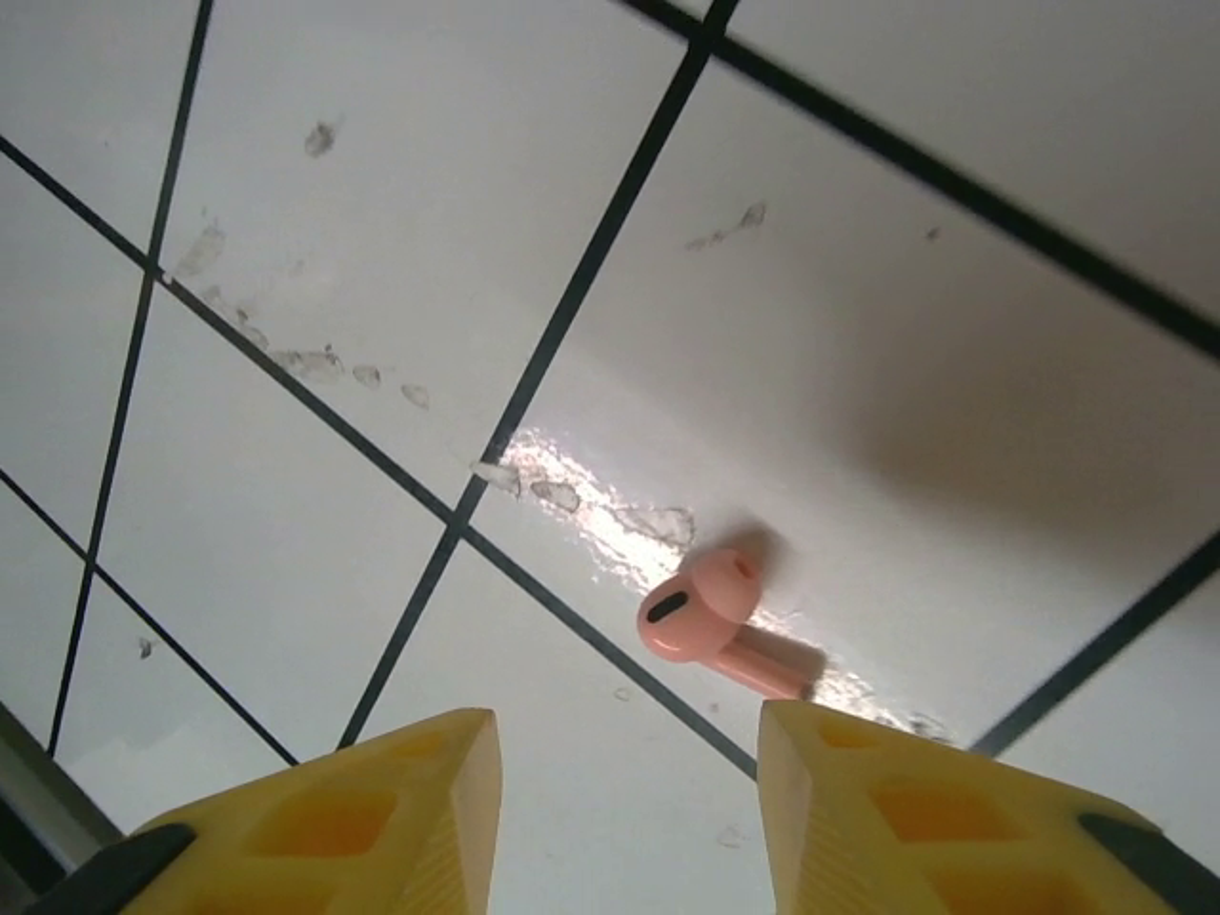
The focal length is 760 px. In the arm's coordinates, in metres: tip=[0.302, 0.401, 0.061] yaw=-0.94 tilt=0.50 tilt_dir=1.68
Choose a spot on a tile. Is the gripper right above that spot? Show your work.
Tile: pixel (607, 780)
Going straight down, the gripper lands at: (718, 626)
Offset right in the image ~ -0.028 m
Offset up in the image ~ -0.045 m
Image right, in the arm's axes = (cos(yaw), sin(yaw)) = (cos(-0.94), sin(-0.94)) = (0.590, -0.808)
Image up, in the arm's axes = (-sin(yaw), cos(yaw)) = (0.808, 0.590)
Move = offset right * image right + offset up * image up = -0.028 * (0.590, -0.808) + (-0.045) * (0.808, 0.590) = (-0.053, -0.004) m
New position = tip + move = (0.302, 0.401) + (-0.053, -0.004) = (0.249, 0.397) m
Length of the move = sqrt((-0.053)**2 + (-0.004)**2) = 0.053 m
Lined up (within 0.02 m)? 0.053 >= 0.02, so no
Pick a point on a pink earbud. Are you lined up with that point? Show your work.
Pink earbud: pixel (692, 618)
Going straight down, the gripper lands at: (718, 626)
Offset right in the image ~ -0.005 m
Offset up in the image ~ 0.002 m
Image right, in the arm's axes = (cos(yaw), sin(yaw)) = (cos(-0.94), sin(-0.94)) = (0.590, -0.808)
Image up, in the arm's axes = (-sin(yaw), cos(yaw)) = (0.808, 0.590)
Move = offset right * image right + offset up * image up = -0.005 * (0.590, -0.808) + 0.002 * (0.808, 0.590) = (-0.001, 0.005) m
New position = tip + move = (0.302, 0.401) + (-0.001, 0.005) = (0.301, 0.406) m
Length of the move = sqrt((-0.001)**2 + 0.005**2) = 0.005 m
Lined up (within 0.02 m)? 0.005 < 0.02, so yes
